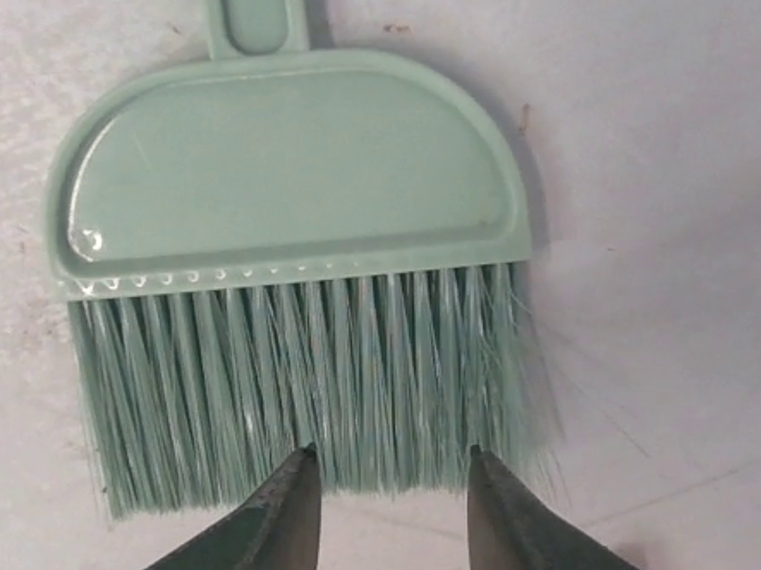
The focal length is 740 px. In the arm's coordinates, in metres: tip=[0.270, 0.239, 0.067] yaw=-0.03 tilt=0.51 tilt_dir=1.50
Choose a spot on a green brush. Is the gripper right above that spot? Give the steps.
Green brush: at (291, 230)
Where the gripper would land: (389, 363)
Offset right in the picture ~ -0.025 m
Offset up in the picture ~ 0.036 m
Picture right, in the arm's axes = (cos(yaw), sin(yaw)) = (cos(-0.03), sin(-0.03)) = (1.000, -0.030)
Picture up, in the arm's axes = (-sin(yaw), cos(yaw)) = (0.030, 1.000)
Move = offset right * picture right + offset up * picture up = -0.025 * (1.000, -0.030) + 0.036 * (0.030, 1.000) = (-0.024, 0.037) m
Goal = tip + move = (0.270, 0.239) + (-0.024, 0.037) = (0.246, 0.276) m
Distance to move = sqrt((-0.024)**2 + 0.037**2) = 0.044 m
Lined up (within 0.02 m)? 0.044 >= 0.02, so no
